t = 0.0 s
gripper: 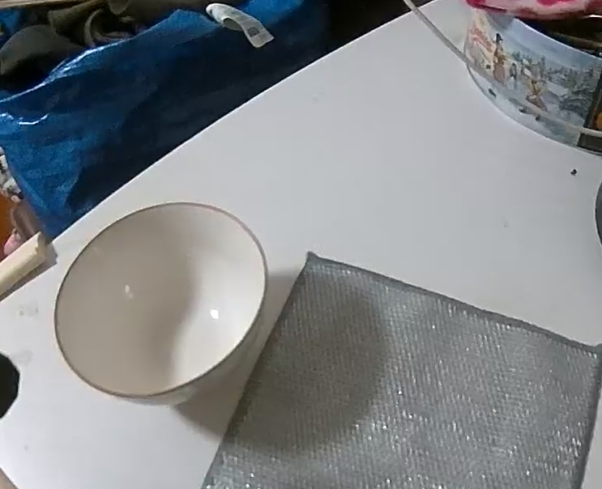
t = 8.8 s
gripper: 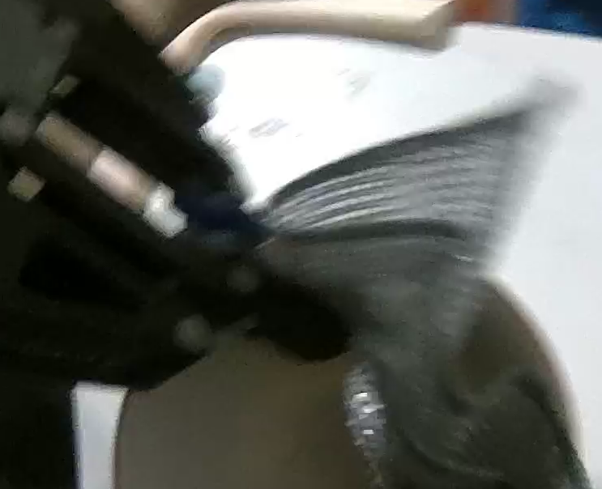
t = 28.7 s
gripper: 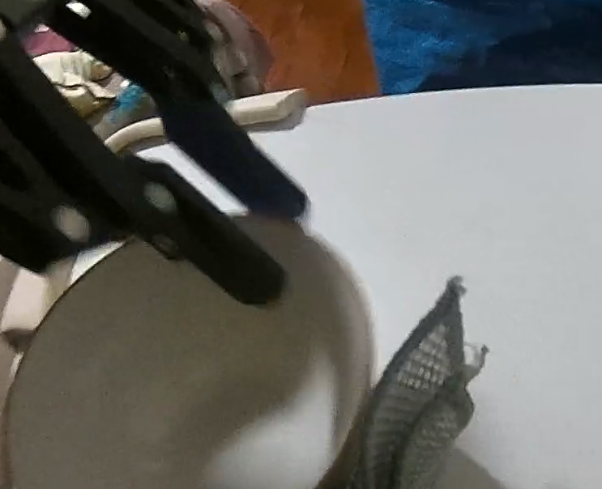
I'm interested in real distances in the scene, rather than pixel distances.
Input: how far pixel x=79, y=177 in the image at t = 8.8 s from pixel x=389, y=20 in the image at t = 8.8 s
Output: approx 0.190 metres
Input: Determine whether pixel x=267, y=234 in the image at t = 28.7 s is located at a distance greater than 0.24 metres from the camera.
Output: no
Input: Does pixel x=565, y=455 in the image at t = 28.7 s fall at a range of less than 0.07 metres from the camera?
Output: no
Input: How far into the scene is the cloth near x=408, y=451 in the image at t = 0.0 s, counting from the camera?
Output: 0.296 metres from the camera.
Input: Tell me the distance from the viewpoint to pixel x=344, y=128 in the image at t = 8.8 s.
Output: Depth: 0.245 metres.
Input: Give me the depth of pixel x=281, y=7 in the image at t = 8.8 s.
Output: 0.280 metres from the camera.
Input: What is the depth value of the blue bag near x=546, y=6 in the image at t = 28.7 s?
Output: Depth: 0.375 metres.
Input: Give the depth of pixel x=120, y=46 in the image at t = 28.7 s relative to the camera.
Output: It's roughly 0.168 metres from the lens.
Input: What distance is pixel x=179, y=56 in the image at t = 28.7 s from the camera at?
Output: Estimated at 0.174 metres.
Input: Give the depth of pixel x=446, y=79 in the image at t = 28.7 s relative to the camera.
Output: Roughly 0.453 metres from the viewpoint.
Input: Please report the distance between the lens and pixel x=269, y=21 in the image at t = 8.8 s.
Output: Close to 0.283 metres.
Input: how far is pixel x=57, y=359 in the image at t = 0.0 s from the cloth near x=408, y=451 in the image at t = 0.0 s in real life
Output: ~0.220 metres
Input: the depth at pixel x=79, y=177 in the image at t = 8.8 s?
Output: Maybe 0.108 metres.
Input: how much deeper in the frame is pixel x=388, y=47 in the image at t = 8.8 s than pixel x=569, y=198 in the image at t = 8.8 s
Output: Just about 0.052 metres.
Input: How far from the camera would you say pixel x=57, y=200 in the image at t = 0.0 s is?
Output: 0.583 metres.
